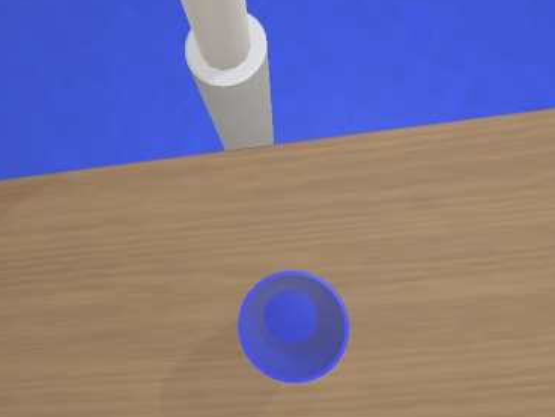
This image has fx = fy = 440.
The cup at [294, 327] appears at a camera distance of 43.9cm.
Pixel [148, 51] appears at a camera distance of 119.1cm.
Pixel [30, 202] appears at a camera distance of 47.0cm.
